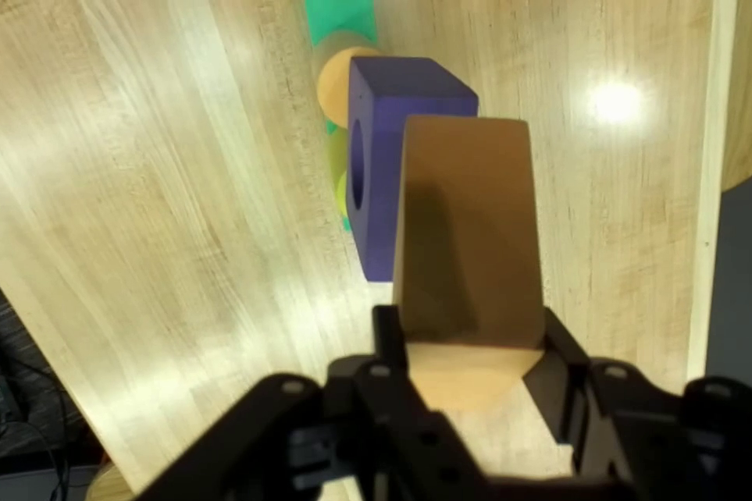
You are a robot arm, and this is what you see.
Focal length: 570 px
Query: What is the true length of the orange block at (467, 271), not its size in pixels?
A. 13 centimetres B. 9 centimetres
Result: B
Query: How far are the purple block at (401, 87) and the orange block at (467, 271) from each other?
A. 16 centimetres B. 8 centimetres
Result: B
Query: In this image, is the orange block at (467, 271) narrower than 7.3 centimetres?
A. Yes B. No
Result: A
